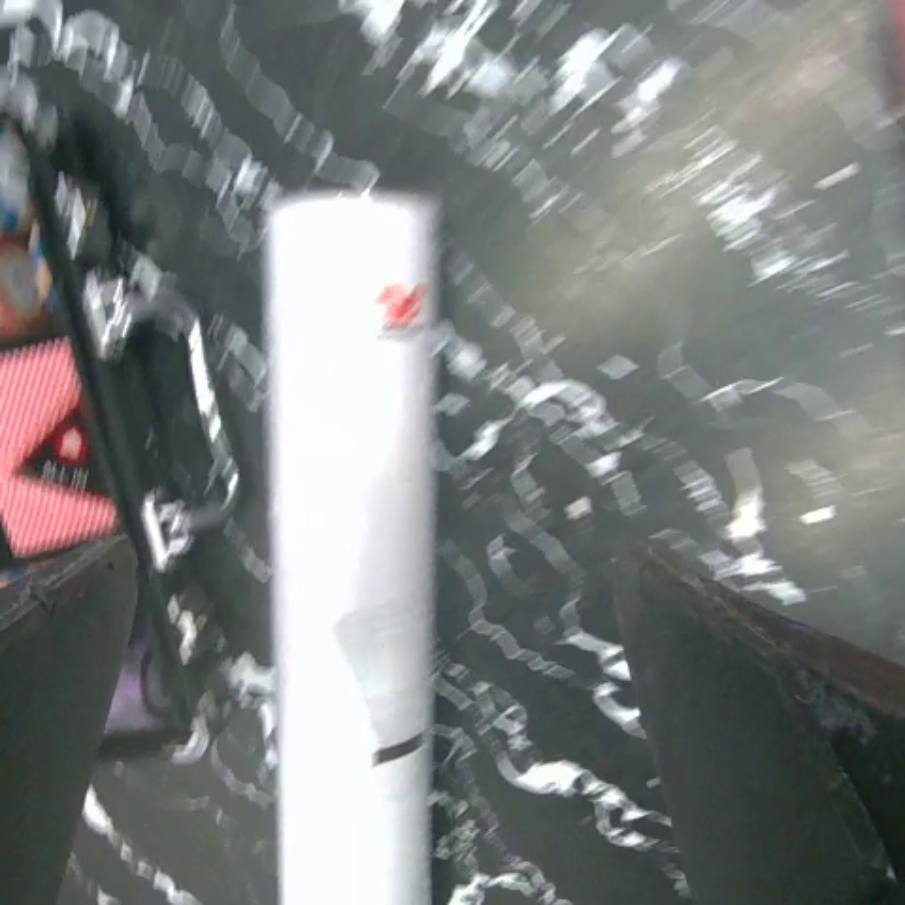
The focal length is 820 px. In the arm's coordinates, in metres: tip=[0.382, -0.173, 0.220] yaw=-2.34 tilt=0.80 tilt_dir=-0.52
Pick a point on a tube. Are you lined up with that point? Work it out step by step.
Tube: at (351, 255)
Where the gripper would land if lowered vertically: (500, 450)
Offset right in the picture ≈ -0.045 m
Offset up in the picture ≈ 0.073 m
Picture right, in the arm's axes = (cos(yaw), sin(yaw)) = (cos(-2.34), sin(-2.34)) = (-0.696, -0.718)
Picture up, in the arm's axes = (-sin(yaw), cos(yaw)) = (0.718, -0.696)
Move = offset right × picture right + offset up × picture up = -0.045 × (-0.696, -0.718) + 0.073 × (0.718, -0.696) = (0.084, -0.018) m
Goal = tip + move = (0.382, -0.173) + (0.084, -0.018) = (0.466, -0.191) m
Distance to move = √(0.084² + (-0.018)²) = 0.086 m
Lined up (within 0.02 m)? 0.086 ≥ 0.02, so no
